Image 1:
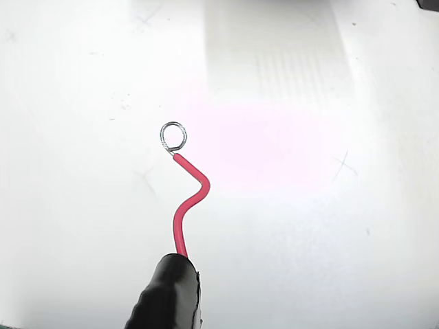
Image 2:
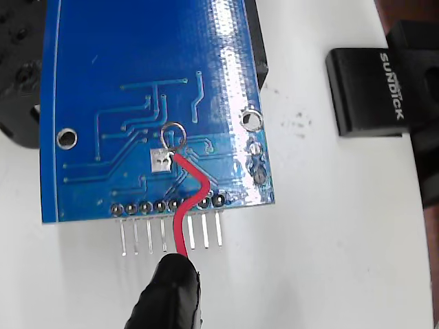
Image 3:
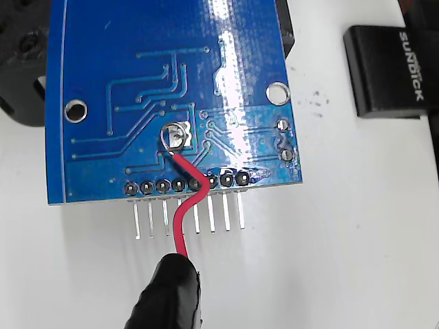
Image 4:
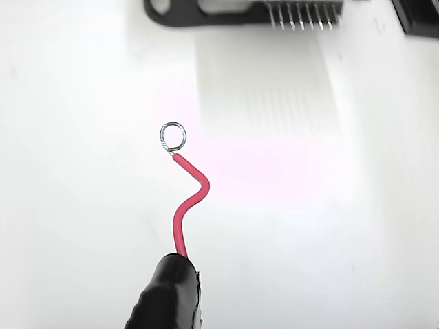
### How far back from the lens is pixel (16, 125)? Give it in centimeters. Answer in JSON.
{"value_cm": 30.3}

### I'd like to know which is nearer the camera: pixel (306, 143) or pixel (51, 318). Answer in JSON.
{"value": "pixel (51, 318)"}

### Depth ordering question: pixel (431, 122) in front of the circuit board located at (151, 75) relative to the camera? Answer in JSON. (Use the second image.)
{"value": false}

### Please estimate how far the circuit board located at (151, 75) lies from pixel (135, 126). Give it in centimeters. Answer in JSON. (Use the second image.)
{"value_cm": 2.1}

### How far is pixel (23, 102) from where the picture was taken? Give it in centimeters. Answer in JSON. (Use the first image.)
{"value_cm": 27.7}

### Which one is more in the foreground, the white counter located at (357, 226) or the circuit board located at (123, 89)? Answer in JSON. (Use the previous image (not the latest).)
{"value": "circuit board"}

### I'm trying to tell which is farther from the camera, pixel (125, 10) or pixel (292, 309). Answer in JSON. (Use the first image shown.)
{"value": "pixel (125, 10)"}

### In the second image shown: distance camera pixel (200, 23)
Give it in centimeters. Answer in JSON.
{"value_cm": 18.3}

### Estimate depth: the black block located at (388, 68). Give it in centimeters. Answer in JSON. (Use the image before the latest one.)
{"value_cm": 23.7}

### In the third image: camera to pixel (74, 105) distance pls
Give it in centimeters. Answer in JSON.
{"value_cm": 15.3}

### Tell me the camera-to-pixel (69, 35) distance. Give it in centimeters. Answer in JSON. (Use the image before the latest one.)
{"value_cm": 15.8}

